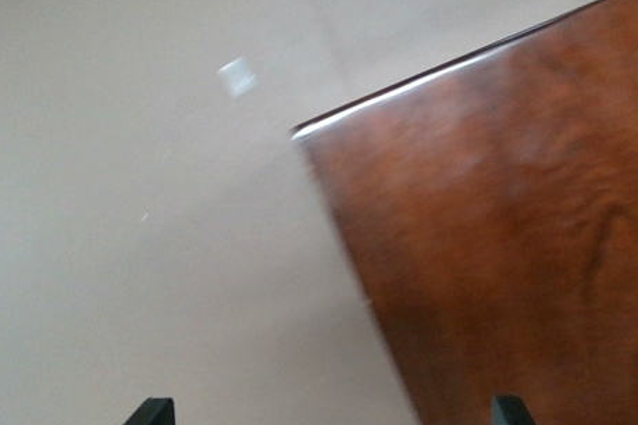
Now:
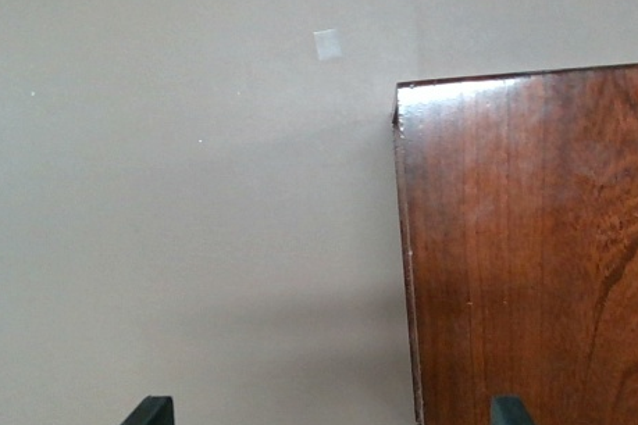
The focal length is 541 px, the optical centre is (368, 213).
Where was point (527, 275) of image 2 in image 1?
[498, 288]
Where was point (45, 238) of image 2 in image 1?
[27, 358]
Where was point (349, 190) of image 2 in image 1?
[310, 220]
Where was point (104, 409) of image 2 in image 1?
out of view
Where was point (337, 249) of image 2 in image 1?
[317, 282]
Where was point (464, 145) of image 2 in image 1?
[387, 171]
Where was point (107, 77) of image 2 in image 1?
[29, 181]
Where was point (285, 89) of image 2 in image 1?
[211, 137]
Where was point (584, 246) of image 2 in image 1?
[551, 239]
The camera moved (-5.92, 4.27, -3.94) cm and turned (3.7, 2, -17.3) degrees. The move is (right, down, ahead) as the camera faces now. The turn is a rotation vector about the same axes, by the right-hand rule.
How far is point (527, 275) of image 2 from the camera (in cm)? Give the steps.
In image 1: (498, 288)
Lens distortion: small
Corrected for the turn = (498, 288) rotated by (-3.7, -2, 17.3) degrees = (447, 356)
Disparity in y = 356 - 275 = 81 px
Pixels from centre = 356 - 213 = 143 px
Depth = (focal length * move down - pixels from centre * move ahead) / disparity = (541 * 4.27 - 143 * (-3.94)) / 81 = (2310.07 - (-563.42)) / 81 = 2873.49 / 81 = 35.5 cm
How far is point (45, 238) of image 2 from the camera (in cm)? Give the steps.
In image 1: (27, 358)
Lens distortion: small
Corrected for the turn = (27, 358) rotated by (-3.7, -2, 17.3) degrees = (-39, 284)
Disparity in x = -39 - 45 = -84 px
Pixels from centre = -39 - 368 = -407 px
Depth = (focal length * move right - pixels from centre * move ahead) / disparity = (541 * (-5.92) - (-407) * (-3.94)) / (-84) = (-3202.72 - 1603.58) / (-84) = -4806.3 / (-84) = 57.2 cm
